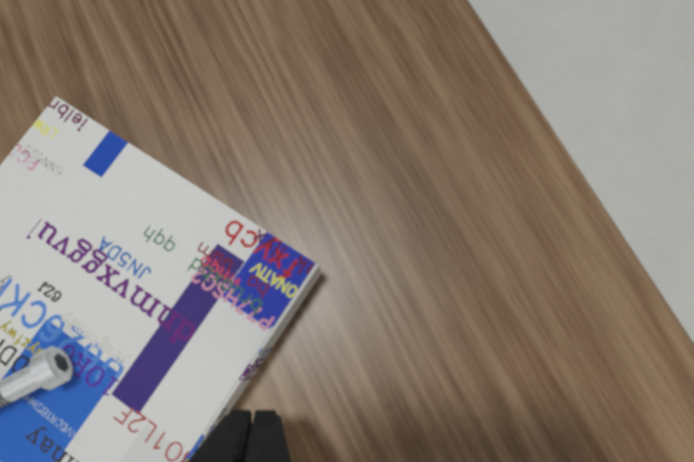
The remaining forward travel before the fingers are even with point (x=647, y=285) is 4.1 centimetres.
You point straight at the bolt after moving 7.5 centimetres left and 0.1 centimetres up.
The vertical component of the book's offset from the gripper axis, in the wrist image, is 1.6 centimetres up.
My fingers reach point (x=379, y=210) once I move 4.1 centimetres right, 4.6 centimetres up and 6.2 centimetres forward.
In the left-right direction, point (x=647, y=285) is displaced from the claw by 13.3 centimetres right.
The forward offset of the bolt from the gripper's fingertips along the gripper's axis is 1.5 centimetres.
